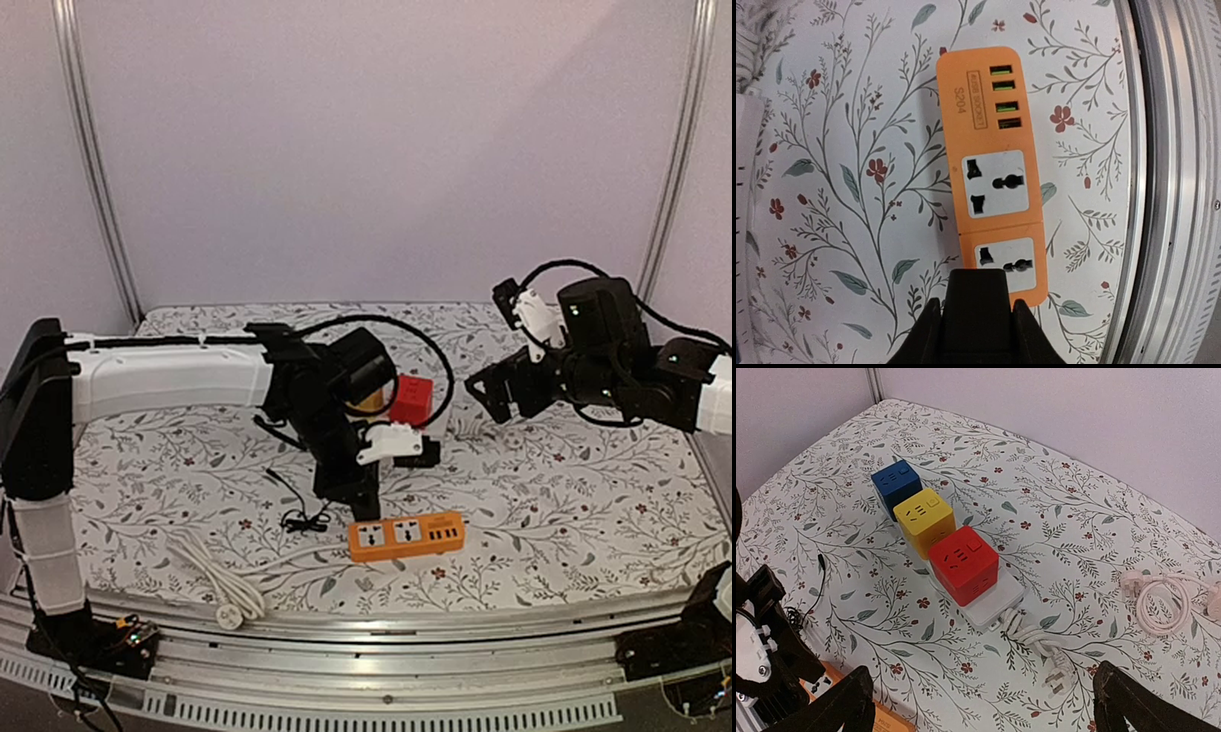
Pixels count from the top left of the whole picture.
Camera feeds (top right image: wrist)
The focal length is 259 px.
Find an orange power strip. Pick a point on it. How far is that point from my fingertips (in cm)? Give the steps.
Where the fingertips would meet: pixel (977, 312), depth ≈ 9.3 cm
Orange power strip: pixel (992, 136), depth ≈ 13.8 cm
Ahead = object depth - fingertip depth = 13.8 - 9.3 = 4.5 cm
Right of the fingertips ≈ 0.8 cm
Down from the fingertips ≈ -7.5 cm
Total distance = sqrt(ahead^2 + right^2 + down^2) = sqrt(4.5^2 + 0.8^2 + (-7.5)^2) = 8.8 cm
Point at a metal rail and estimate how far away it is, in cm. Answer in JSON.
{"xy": [1171, 182], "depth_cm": 17.9}
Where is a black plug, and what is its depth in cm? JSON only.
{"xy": [975, 312], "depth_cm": 8.2}
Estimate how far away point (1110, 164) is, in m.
0.17
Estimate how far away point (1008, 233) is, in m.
0.14
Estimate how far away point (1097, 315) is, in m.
0.18
